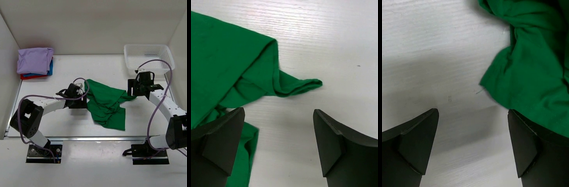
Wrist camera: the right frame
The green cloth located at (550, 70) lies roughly 3.8 inches from the fingertips.
